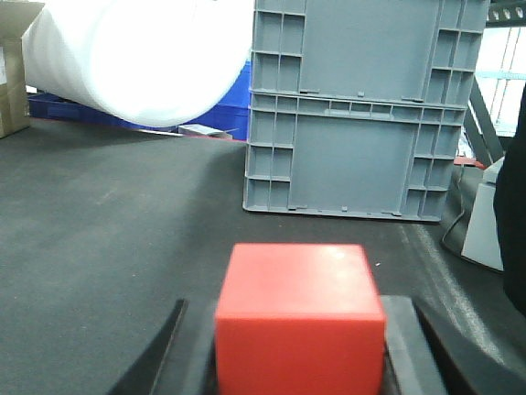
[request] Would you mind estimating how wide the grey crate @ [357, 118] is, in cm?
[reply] approx. 22.1 centimetres
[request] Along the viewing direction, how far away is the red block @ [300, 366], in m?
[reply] approx. 0.087 metres
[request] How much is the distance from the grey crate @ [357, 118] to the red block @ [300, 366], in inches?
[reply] approx. 30.4 inches
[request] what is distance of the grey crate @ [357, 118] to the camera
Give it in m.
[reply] approx. 0.827 metres
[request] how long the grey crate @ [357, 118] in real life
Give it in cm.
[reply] approx. 38.8 centimetres
